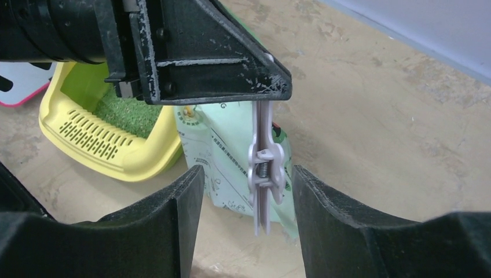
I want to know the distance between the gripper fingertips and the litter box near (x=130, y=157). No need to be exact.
approx. 12 in
